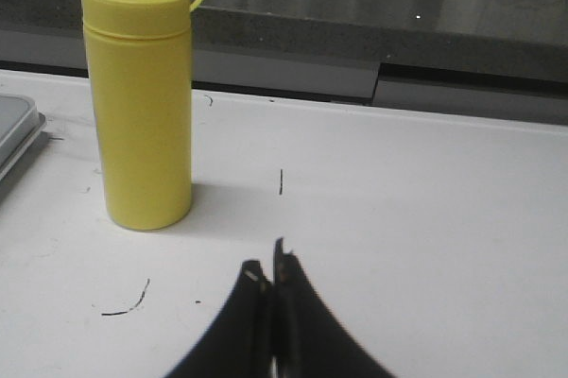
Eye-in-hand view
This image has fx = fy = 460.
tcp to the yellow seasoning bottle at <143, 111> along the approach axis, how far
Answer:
17.5 centimeters.
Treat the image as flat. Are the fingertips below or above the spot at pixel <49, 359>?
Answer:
Above.
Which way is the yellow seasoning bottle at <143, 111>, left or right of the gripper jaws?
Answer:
Left.
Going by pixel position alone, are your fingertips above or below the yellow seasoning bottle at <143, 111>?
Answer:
Below.
